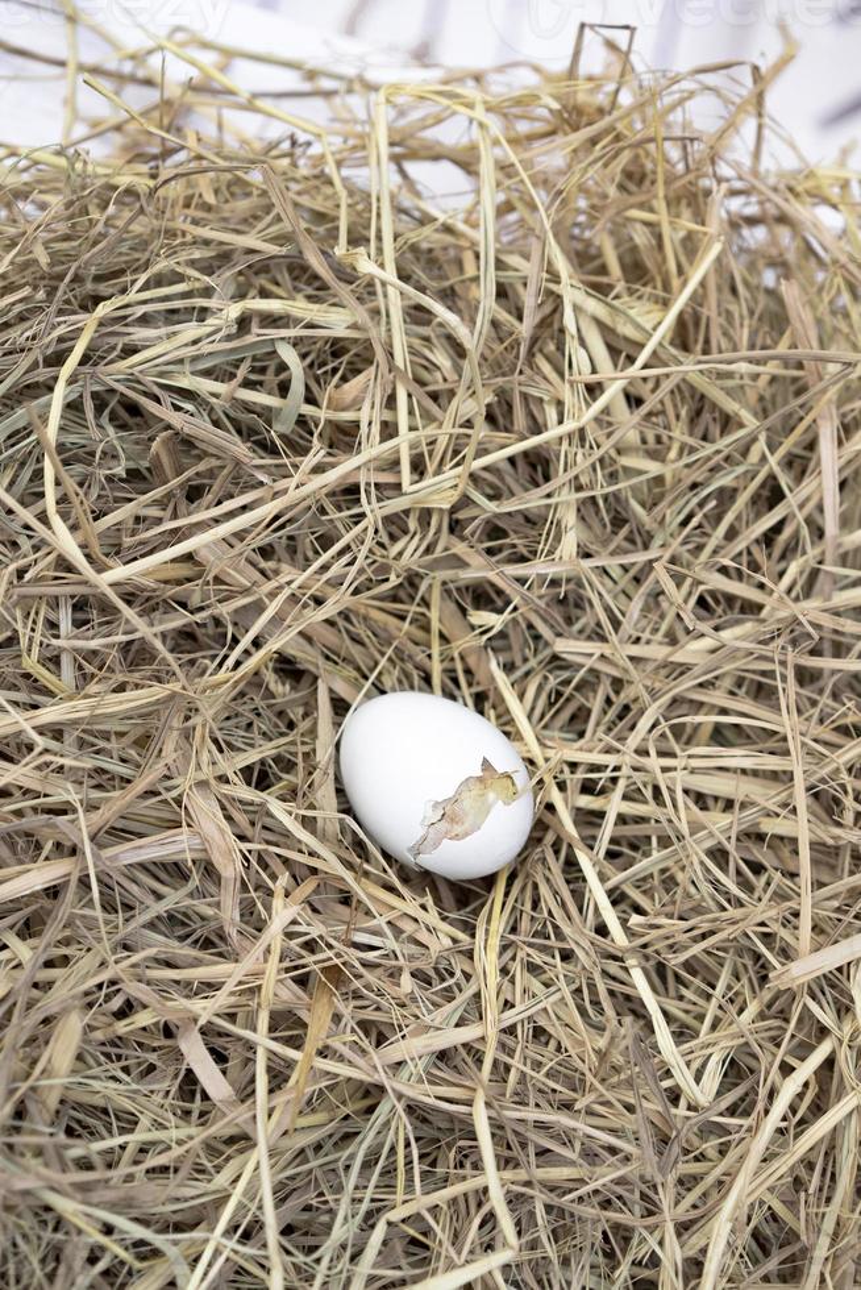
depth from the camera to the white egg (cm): 36.0
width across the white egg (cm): 4.2
